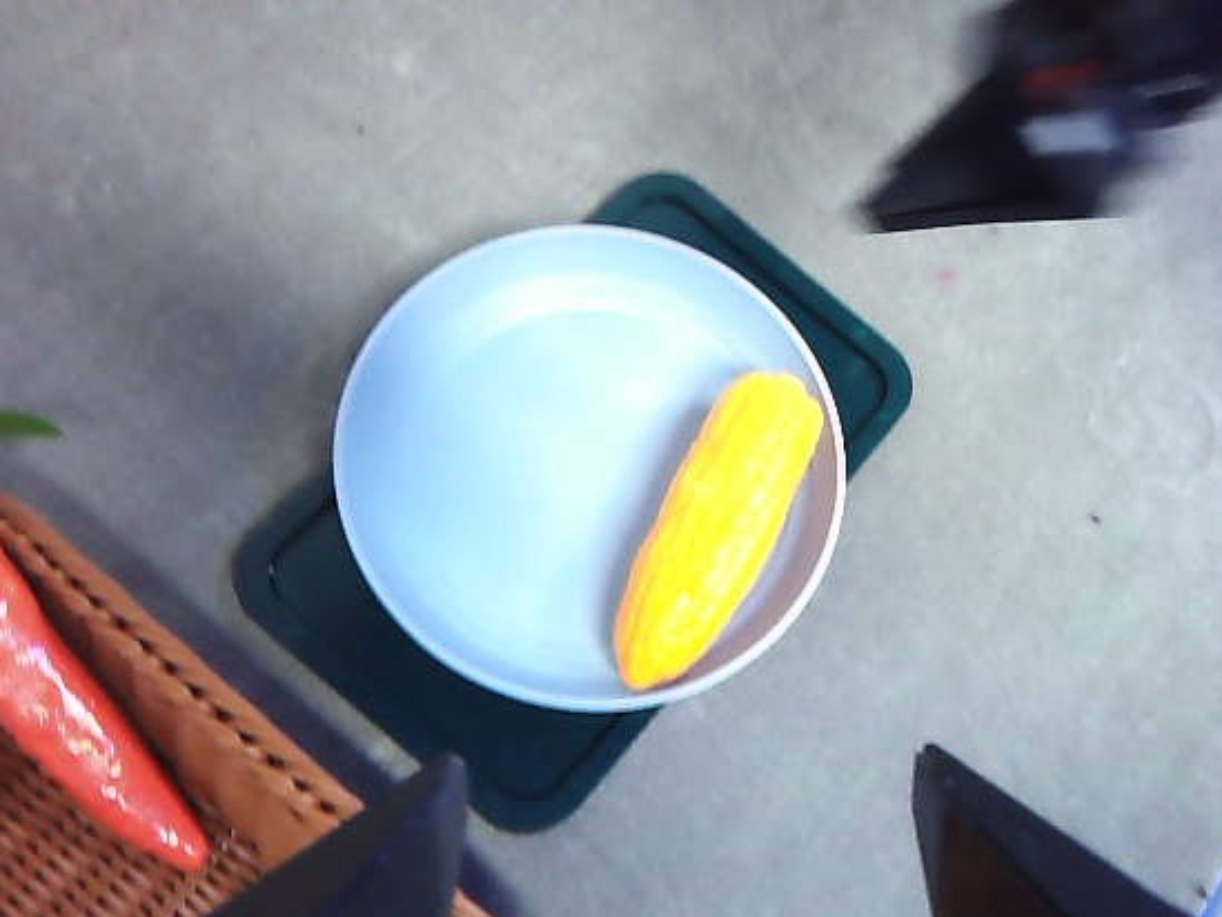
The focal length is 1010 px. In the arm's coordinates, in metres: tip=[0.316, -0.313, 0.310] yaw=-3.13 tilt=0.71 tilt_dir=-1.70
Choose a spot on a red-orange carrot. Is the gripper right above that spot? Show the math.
Red-orange carrot: at (65, 713)
Where the gripper would land: (614, 862)
Error right in the image ≈ -0.179 m
Error up in the image ≈ 0.045 m
Image right, in the arm's axes = (cos(yaw), sin(yaw)) = (cos(-3.13), sin(-3.13)) = (-1.000, -0.012)
Image up, in the arm's axes = (-sin(yaw), cos(yaw)) = (0.012, -1.000)
Move = error right × image right + error up × image up = -0.179 × (-1.000, -0.012) + 0.045 × (0.012, -1.000) = (0.180, -0.043) m
Goal = tip + move = (0.316, -0.313) + (0.180, -0.043) = (0.496, -0.356) m
Length of the move = √(0.180² + (-0.043)²) = 0.185 m
Lined up (within 0.02 m)? 0.185 ≥ 0.02, so no
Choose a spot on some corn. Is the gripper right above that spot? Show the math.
Corn: at (722, 521)
Where the gripper would land: (614, 862)
Error right in the image ≈ 0.037 m
Error up in the image ≈ 0.125 m
Image right, in the arm's axes = (cos(yaw), sin(yaw)) = (cos(-3.13), sin(-3.13)) = (-1.000, -0.012)
Image up, in the arm's axes = (-sin(yaw), cos(yaw)) = (0.012, -1.000)
Move = error right × image right + error up × image up = 0.037 × (-1.000, -0.012) + 0.125 × (0.012, -1.000) = (-0.035, -0.125) m
Goal = tip + move = (0.316, -0.313) + (-0.035, -0.125) = (0.281, -0.438) m
Length of the move = √((-0.035)² + (-0.125)²) = 0.130 m
Lined up (within 0.02 m)? 0.130 ≥ 0.02, so no
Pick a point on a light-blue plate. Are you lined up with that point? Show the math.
Light-blue plate: at (499, 446)
Where the gripper would land: (614, 862)
Error right in the image ≈ -0.052 m
Error up in the image ≈ 0.168 m
Image right, in the arm's axes = (cos(yaw), sin(yaw)) = (cos(-3.13), sin(-3.13)) = (-1.000, -0.012)
Image up, in the arm's axes = (-sin(yaw), cos(yaw)) = (0.012, -1.000)
Move = error right × image right + error up × image up = -0.052 × (-1.000, -0.012) + 0.168 × (0.012, -1.000) = (0.054, -0.167) m
Goal = tip + move = (0.316, -0.313) + (0.054, -0.167) = (0.370, -0.480) m
Length of the move = √(0.054² + (-0.167)²) = 0.176 m
Lined up (within 0.02 m)? 0.176 ≥ 0.02, so no
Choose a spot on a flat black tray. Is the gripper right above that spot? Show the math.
Flat black tray: at (858, 368)
Where the gripper would land: (614, 862)
Error right in the image ≈ 0.108 m
Error up in the image ≈ 0.216 m
Image right, in the arm's axes = (cos(yaw), sin(yaw)) = (cos(-3.13), sin(-3.13)) = (-1.000, -0.012)
Image up, in the arm's axes = (-sin(yaw), cos(yaw)) = (0.012, -1.000)
Move = error right × image right + error up × image up = 0.108 × (-1.000, -0.012) + 0.216 × (0.012, -1.000) = (-0.105, -0.217) m
Goal = tip + move = (0.316, -0.313) + (-0.105, -0.217) = (0.211, -0.530) m
Length of the move = √((-0.105)² + (-0.217)²) = 0.241 m
Lined up (within 0.02 m)? 0.241 ≥ 0.02, so no
